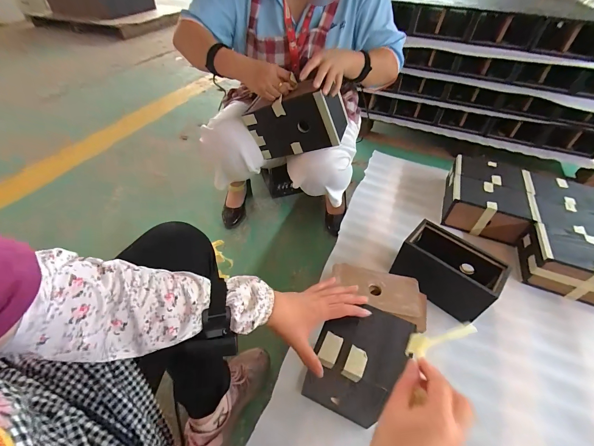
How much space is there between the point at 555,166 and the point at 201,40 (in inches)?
53.92

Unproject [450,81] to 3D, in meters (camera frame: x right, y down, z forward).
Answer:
(0.670, -0.619, 1.230)

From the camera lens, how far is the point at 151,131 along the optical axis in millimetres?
1466

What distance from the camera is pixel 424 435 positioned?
0.244 metres

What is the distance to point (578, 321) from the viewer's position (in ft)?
2.303

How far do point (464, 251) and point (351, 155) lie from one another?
37.0 cm

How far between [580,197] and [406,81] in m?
0.801

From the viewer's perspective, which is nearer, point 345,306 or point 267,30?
point 345,306

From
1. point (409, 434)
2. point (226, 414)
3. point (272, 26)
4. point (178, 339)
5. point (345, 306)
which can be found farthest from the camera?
point (272, 26)

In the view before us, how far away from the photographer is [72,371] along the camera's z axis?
0.344m

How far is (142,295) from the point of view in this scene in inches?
12.65

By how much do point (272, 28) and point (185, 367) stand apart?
95.7 centimetres

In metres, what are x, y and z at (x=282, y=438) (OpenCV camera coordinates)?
(-0.026, 0.379, 0.496)

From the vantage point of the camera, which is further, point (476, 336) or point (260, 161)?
point (260, 161)

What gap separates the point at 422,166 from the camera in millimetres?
1134

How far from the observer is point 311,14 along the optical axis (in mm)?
713

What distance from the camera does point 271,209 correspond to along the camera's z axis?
42.70 inches

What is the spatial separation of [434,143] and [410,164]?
1.185 feet

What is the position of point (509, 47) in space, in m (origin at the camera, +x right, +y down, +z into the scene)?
(0.813, -0.670, 1.077)

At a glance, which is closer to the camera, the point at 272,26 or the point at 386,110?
the point at 272,26

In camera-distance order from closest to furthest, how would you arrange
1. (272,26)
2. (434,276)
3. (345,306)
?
(345,306), (434,276), (272,26)

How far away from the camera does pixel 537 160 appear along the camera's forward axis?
1.187 metres

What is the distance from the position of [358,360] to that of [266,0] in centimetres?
88.7
